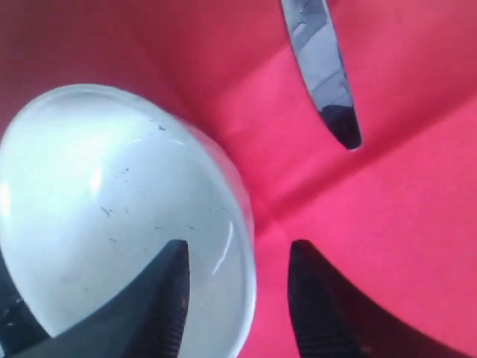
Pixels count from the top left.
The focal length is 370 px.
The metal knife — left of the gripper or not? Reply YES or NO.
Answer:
NO
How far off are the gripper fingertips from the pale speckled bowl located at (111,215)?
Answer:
102 millimeters
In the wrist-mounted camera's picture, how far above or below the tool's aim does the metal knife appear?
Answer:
57 millimeters up
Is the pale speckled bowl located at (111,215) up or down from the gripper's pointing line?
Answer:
down
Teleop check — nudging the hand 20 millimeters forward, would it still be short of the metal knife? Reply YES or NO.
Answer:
YES
